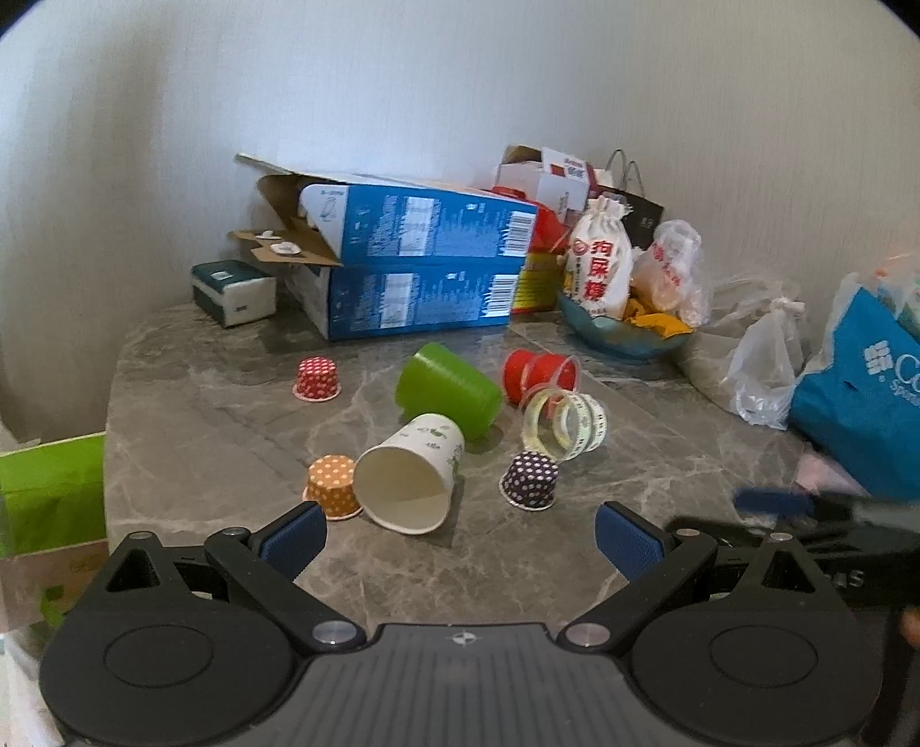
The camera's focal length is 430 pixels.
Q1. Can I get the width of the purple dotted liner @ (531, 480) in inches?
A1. 1.8

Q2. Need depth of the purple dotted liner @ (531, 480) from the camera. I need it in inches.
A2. 13.3

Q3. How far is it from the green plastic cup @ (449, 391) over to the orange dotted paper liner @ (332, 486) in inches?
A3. 5.6

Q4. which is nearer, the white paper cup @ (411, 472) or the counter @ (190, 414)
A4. white paper cup

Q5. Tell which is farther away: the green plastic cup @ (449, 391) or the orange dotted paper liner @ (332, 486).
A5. green plastic cup

